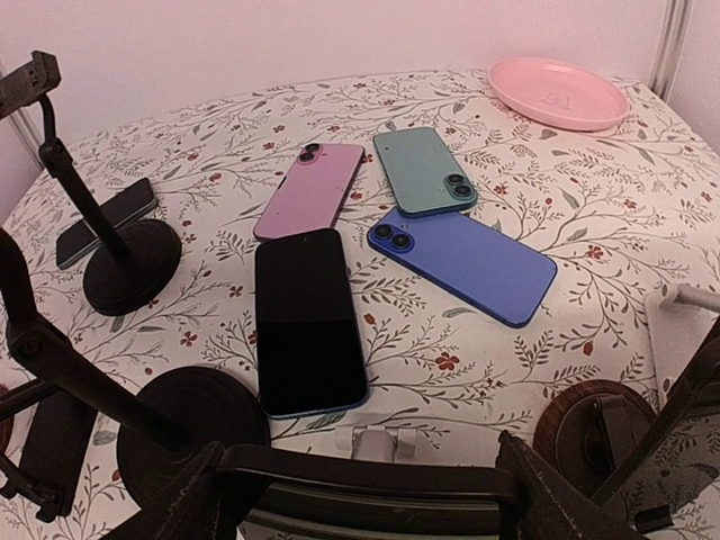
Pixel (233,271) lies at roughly 12 inches from the camera.
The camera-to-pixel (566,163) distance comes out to 14 inches.
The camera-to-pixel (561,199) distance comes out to 13 inches.
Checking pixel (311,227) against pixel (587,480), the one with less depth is pixel (587,480).
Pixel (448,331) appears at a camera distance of 10 inches.
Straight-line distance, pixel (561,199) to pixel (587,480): 10 inches.
